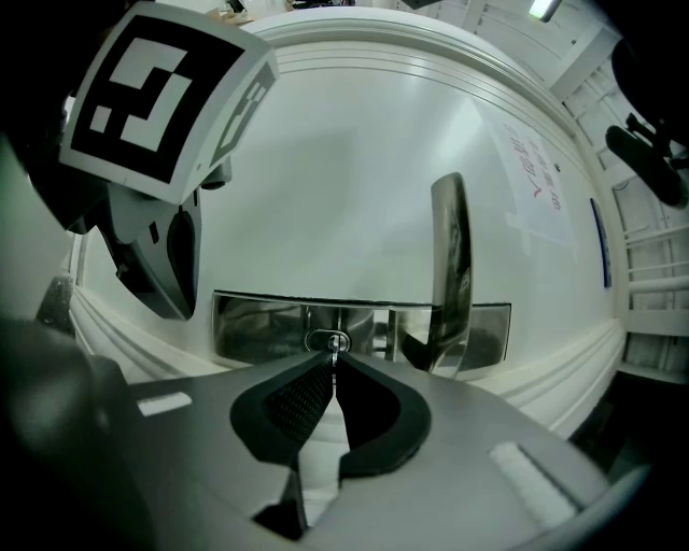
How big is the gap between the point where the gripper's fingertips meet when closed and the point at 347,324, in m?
0.029

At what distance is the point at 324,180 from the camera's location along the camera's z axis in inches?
6.21

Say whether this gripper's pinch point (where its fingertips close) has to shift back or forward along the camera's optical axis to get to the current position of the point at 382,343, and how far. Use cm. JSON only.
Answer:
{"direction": "forward", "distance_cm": 2.3}

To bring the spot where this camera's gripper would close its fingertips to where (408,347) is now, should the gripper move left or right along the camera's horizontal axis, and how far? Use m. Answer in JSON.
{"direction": "right", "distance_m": 0.062}

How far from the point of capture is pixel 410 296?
14.5 centimetres

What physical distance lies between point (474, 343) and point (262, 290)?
221 millimetres

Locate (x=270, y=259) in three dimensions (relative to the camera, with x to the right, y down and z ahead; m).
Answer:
(-0.071, -0.012, 0.151)

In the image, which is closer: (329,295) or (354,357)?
(354,357)

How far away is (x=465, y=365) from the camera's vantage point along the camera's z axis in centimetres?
13.0

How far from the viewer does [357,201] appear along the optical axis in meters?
0.155

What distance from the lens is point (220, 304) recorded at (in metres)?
0.139

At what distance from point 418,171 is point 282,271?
0.182m

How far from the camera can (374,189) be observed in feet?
0.510

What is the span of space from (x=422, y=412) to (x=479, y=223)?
0.646 feet

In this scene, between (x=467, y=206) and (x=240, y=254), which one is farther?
(x=240, y=254)

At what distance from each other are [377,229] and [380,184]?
5.2 centimetres

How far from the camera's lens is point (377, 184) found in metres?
0.156

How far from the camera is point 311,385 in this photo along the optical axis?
0.270 ft

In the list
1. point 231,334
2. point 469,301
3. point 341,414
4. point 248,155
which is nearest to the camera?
point 469,301

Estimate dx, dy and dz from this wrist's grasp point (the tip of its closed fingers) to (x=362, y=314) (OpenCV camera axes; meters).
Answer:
(0.023, -0.018, 0.026)

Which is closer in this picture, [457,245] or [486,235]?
[457,245]

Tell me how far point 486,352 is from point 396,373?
13.9cm

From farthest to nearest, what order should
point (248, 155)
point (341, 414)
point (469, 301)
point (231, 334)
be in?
point (248, 155)
point (231, 334)
point (341, 414)
point (469, 301)

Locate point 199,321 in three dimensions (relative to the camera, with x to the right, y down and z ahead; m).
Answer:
(-0.164, 0.056, 0.146)

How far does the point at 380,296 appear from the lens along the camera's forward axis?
0.145 meters

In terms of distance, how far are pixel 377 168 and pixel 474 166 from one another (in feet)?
0.458

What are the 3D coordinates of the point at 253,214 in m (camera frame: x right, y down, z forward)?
(-0.096, -0.062, 0.156)
